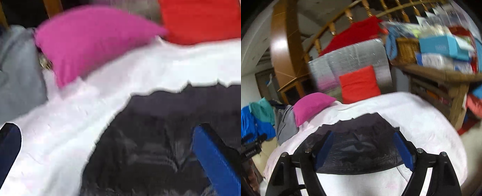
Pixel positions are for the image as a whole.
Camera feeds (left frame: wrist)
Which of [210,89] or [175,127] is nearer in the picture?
[175,127]

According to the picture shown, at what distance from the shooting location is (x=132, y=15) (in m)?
0.73

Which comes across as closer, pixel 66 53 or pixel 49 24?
pixel 66 53

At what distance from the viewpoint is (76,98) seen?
0.71 meters

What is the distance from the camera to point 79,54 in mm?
617

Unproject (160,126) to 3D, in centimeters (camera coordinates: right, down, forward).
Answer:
(8.5, 6.2, 45.1)

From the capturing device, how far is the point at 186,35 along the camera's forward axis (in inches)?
33.86

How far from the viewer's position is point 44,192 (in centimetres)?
41.4

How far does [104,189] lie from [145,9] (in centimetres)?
95.6

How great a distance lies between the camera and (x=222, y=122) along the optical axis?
1.368ft

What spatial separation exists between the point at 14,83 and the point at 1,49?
0.18 meters

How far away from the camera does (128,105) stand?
1.786ft

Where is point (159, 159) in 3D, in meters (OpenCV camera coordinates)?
(0.076, 0.121, 0.405)

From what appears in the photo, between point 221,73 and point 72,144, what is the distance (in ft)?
1.60

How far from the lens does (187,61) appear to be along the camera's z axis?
0.73 meters

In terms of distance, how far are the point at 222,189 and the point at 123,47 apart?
624 mm

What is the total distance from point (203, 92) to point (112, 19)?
37.6 centimetres

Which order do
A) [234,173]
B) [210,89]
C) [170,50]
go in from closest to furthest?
[234,173], [210,89], [170,50]

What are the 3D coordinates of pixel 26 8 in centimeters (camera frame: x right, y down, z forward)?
(-47.6, -44.1, 94.6)

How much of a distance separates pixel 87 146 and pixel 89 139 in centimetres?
2.6

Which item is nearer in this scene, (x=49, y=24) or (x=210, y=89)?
(x=210, y=89)

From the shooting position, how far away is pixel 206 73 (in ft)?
2.11

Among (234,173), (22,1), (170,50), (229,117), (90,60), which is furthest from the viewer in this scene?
(22,1)
